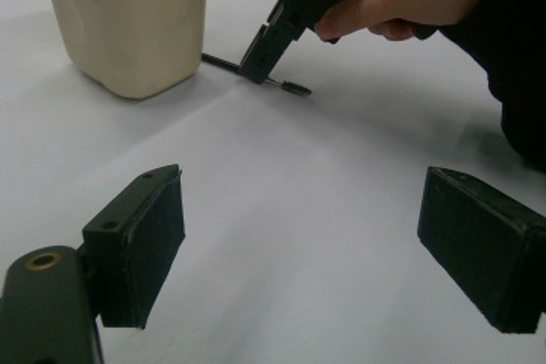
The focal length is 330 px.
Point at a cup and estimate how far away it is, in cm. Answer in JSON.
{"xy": [132, 41], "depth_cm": 20.3}
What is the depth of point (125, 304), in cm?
7.1
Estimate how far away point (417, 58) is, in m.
0.382
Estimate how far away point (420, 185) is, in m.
0.250
